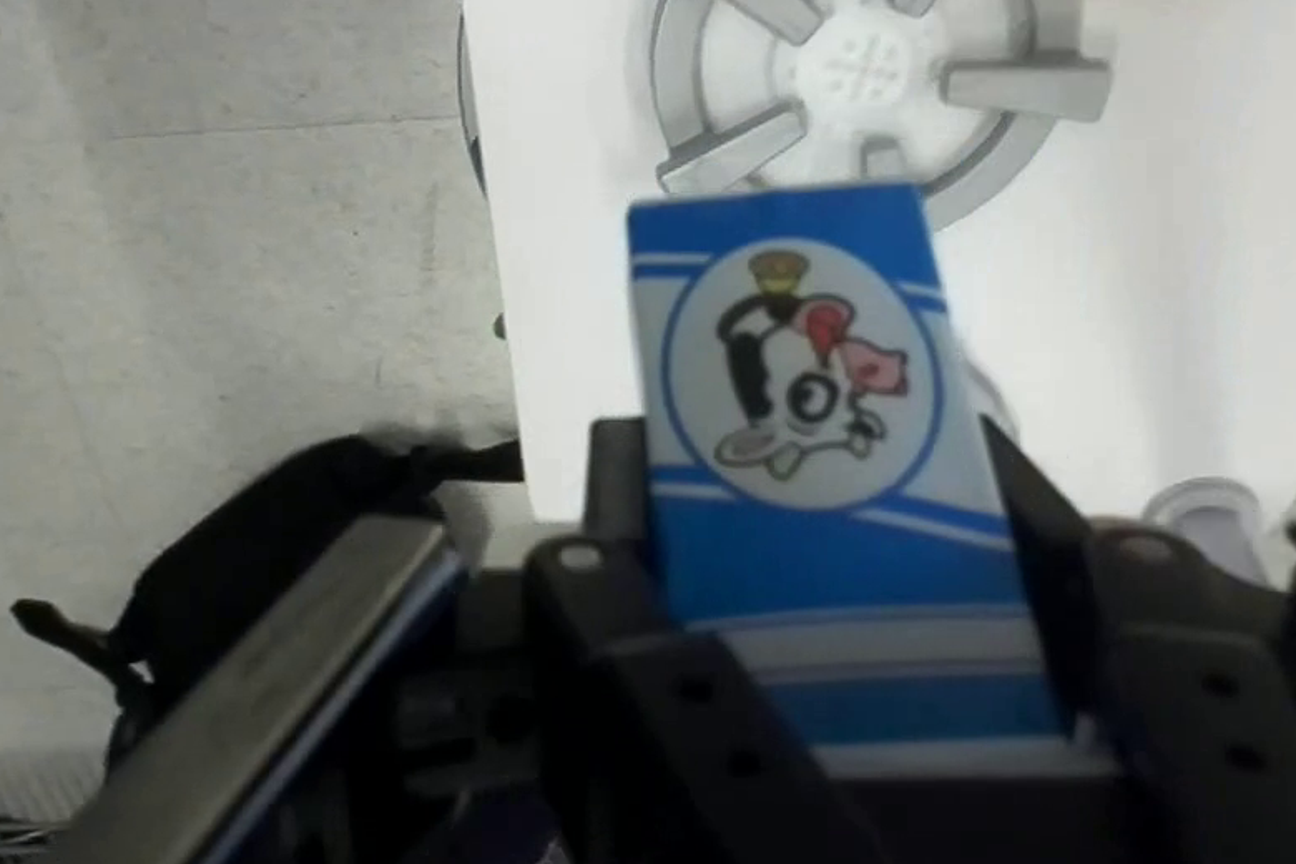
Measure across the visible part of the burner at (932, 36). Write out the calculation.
True span: about 13.0 cm
Edge pixels: (662, 0), (1081, 56)
Span in pixels = sqrt((1081 - 662)^2 + (56 - 0)^2) = 423 px
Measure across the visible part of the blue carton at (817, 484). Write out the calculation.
True span: about 3.9 cm
Edge pixels: (652, 526), (983, 442)
Span in pixels = sqrt((983 - 652)^2 + (526 - 442)^2) = 341 px
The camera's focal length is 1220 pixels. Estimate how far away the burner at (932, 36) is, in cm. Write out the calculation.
Distance from the camera = focal length * true span / span in pixels = 1220 * 13.0 / 423 = 37.5 cm
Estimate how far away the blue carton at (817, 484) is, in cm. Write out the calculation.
Distance from the camera = focal length * true span / span in pixels = 1220 * 3.9 / 341 = 14.0 cm
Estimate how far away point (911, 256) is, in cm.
15.1
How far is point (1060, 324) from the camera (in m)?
0.439
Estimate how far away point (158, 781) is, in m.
0.092
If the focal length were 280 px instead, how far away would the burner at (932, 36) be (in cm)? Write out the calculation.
Distance from the camera = focal length * true span / span in pixels = 280 * 13.0 / 423 = 8.6 cm
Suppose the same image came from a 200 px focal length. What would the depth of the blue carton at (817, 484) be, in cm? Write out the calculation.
Distance from the camera = focal length * true span / span in pixels = 200 * 3.9 / 341 = 2.3 cm
